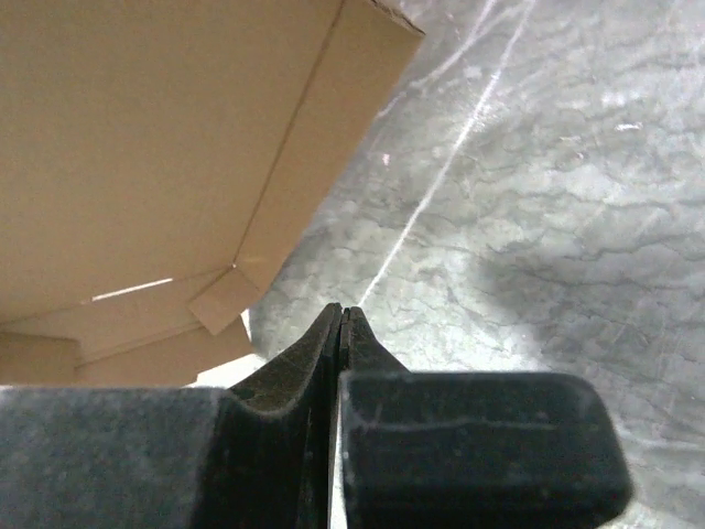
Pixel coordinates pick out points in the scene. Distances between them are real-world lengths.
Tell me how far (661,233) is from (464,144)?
7.9 cm

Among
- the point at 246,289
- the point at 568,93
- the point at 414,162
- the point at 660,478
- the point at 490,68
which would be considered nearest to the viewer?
the point at 660,478

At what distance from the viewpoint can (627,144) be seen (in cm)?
13.2

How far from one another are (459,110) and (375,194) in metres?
0.056

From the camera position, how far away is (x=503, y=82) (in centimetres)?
16.4

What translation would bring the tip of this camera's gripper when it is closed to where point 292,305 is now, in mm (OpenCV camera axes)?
(-37, 9, 108)

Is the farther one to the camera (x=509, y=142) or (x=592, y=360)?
(x=509, y=142)

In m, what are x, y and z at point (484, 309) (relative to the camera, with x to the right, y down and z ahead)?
(0.047, 0.018, 0.164)

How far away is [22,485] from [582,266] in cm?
14.5

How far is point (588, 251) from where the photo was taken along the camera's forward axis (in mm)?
138

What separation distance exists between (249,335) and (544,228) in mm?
208

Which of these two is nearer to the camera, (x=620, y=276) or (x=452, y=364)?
(x=620, y=276)

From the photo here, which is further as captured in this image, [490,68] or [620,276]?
[490,68]

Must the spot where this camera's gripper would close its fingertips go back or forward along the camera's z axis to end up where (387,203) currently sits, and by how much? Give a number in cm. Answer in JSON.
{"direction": "forward", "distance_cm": 5.6}

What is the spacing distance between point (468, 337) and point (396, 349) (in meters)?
0.039

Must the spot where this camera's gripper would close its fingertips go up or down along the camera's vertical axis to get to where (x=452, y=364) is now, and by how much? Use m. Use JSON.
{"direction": "down", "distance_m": 0.024}

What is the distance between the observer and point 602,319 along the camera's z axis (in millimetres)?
134

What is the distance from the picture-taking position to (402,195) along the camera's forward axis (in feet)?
0.651

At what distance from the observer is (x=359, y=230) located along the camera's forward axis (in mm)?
218

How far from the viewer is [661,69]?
0.126m

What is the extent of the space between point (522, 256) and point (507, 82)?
67 millimetres

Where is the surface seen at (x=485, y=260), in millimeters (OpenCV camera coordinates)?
(47, 0, 165)

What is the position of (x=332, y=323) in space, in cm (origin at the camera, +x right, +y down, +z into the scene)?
(-0.8, 1.8, 12.8)

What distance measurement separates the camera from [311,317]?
24.3cm

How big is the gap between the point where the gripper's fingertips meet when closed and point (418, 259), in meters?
0.052

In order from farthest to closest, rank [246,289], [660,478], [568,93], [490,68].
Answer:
[246,289] > [490,68] > [568,93] > [660,478]

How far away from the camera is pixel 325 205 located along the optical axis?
24.1cm
